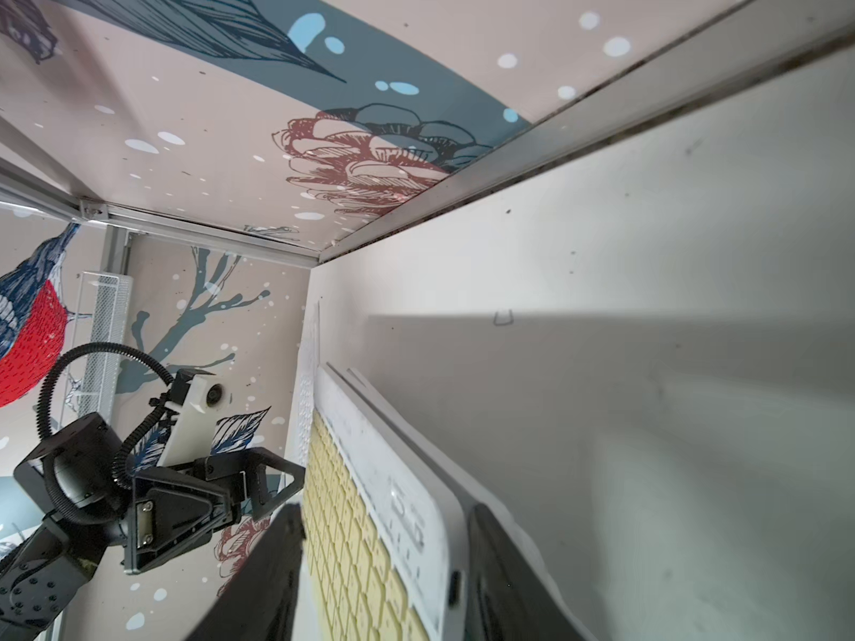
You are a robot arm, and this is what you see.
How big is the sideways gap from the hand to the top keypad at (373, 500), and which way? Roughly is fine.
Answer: 5 millimeters to the left
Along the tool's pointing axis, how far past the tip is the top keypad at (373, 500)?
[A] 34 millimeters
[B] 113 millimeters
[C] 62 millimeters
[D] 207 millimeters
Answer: [A] 34 millimeters
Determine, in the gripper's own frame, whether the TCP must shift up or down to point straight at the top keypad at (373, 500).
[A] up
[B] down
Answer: [B] down
